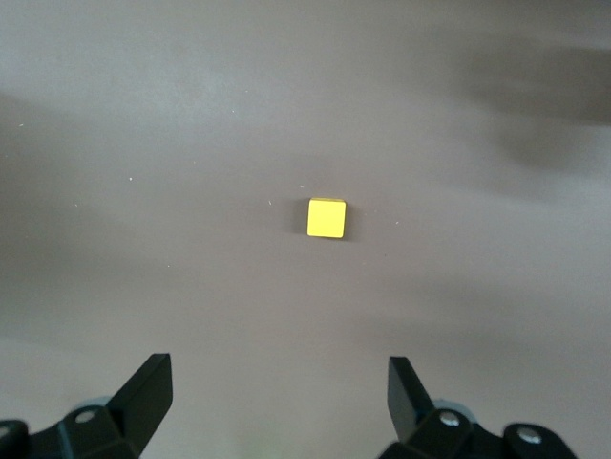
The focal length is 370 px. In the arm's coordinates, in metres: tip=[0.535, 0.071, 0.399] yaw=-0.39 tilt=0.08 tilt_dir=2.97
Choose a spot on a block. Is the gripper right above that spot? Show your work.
Block: pixel (325, 218)
Where the gripper would land: (319, 237)
Offset right in the picture ≈ 0.008 m
Offset up in the picture ≈ 0.028 m
Picture right, in the arm's axes = (cos(yaw), sin(yaw)) = (cos(-0.39), sin(-0.39)) = (0.925, -0.380)
Picture up, in the arm's axes = (-sin(yaw), cos(yaw)) = (0.380, 0.925)
Move = offset right × picture right + offset up × picture up = 0.008 × (0.925, -0.380) + 0.028 × (0.380, 0.925) = (0.018, 0.023) m
Target = tip + move = (0.535, 0.071) + (0.018, 0.023) = (0.553, 0.094) m
Length of the move = √(0.018² + 0.023²) = 0.029 m
Lined up (within 0.02 m)? 0.029 ≥ 0.02, so no
